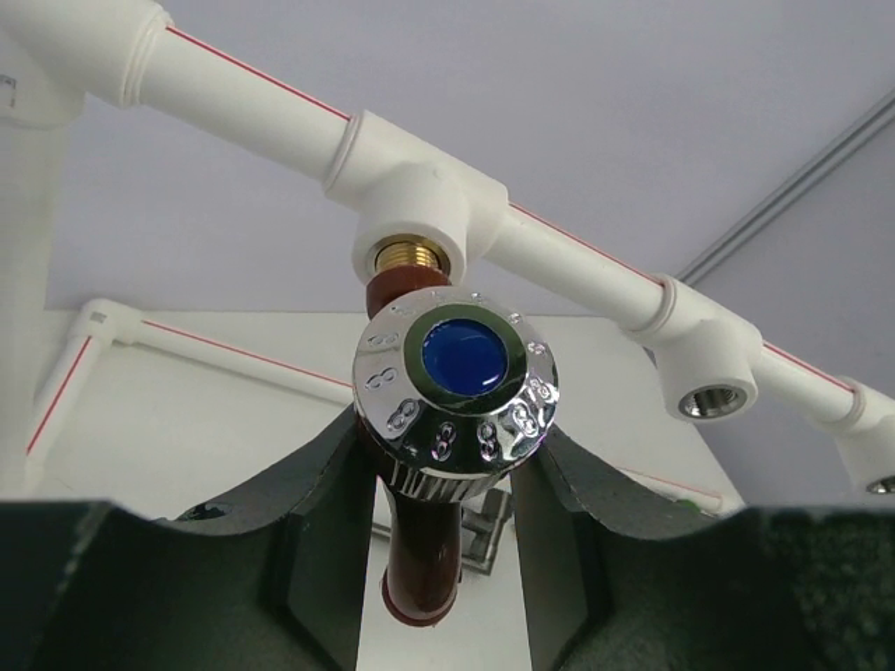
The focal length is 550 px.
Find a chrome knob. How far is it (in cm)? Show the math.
Position in the image: (455, 376)
Edge pixels: (419, 291), (493, 486)
Size in pixels = √((493 - 419)² + (486 - 291)²) = 209 px
True size ≈ 4.2 cm
Depth = focal length × true size / size in pixels = 550 × 4.2 / 209 = 11.1 cm
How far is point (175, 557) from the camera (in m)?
0.04
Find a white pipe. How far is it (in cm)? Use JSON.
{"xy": [160, 336], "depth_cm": 52.8}
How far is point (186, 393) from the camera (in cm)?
52.5
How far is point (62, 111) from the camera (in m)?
0.18
